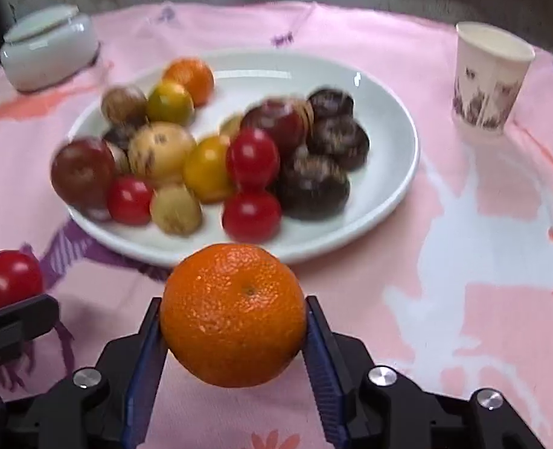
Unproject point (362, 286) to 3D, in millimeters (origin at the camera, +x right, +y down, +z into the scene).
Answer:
(47, 34, 195)

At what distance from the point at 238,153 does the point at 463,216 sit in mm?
150

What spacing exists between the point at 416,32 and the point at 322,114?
0.890 feet

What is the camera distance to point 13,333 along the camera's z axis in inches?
3.95

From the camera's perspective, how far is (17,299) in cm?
11.4

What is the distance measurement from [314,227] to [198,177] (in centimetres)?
7.3

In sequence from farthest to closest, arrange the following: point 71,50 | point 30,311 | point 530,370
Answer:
point 71,50 → point 530,370 → point 30,311

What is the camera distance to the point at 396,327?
177 millimetres

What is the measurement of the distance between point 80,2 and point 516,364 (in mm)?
1375

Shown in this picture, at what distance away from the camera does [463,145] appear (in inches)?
10.71

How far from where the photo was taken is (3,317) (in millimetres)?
101

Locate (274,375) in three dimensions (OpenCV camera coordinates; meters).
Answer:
(0.000, 0.046, 0.106)

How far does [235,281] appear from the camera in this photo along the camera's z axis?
102mm

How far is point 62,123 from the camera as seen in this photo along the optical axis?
1.023ft

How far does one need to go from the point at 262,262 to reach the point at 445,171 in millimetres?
200

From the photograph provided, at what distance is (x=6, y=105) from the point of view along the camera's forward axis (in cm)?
35.7

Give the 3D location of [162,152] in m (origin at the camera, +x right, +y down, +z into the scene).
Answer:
(-0.070, -0.045, 0.219)

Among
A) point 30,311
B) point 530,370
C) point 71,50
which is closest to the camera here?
point 30,311

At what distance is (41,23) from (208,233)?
370mm

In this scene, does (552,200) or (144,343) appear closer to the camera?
(144,343)

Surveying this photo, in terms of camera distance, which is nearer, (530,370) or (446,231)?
(530,370)

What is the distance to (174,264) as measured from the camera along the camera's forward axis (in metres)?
0.165
